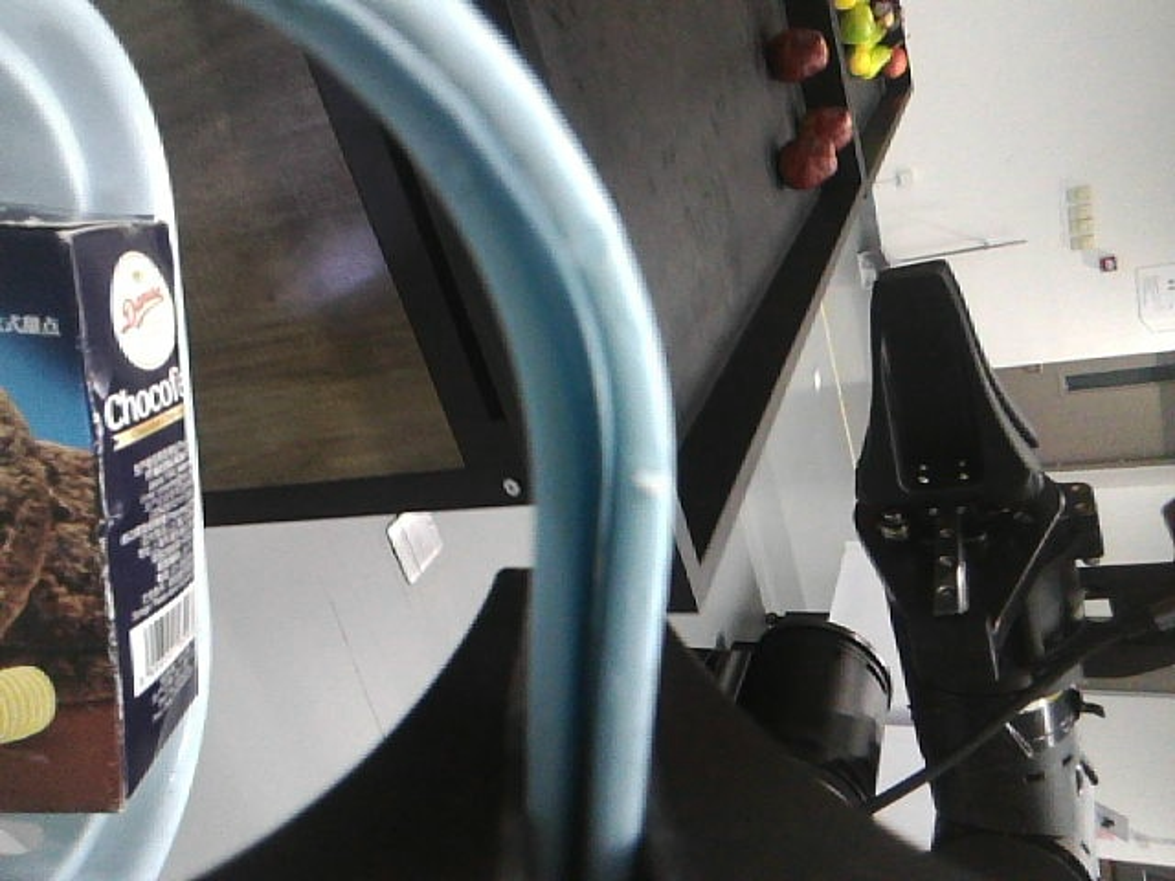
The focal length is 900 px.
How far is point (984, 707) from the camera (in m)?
0.294
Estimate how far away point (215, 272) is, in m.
0.754
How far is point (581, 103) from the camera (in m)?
0.731
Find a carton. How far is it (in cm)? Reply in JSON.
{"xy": [100, 680], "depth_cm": 20.3}
